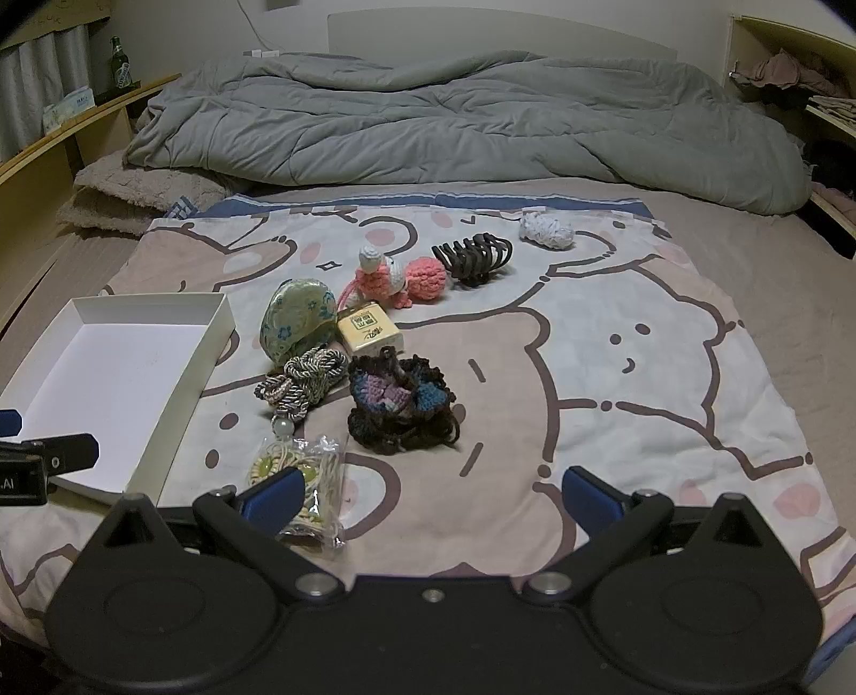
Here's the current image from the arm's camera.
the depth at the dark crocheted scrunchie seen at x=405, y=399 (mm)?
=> Somewhere near 315mm.
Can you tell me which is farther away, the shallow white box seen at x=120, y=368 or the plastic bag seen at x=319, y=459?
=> I'd go with the shallow white box.
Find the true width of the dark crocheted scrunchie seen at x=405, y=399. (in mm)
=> I'd put it at 79mm.
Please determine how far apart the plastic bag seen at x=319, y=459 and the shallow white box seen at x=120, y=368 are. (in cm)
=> Estimated: 34cm.
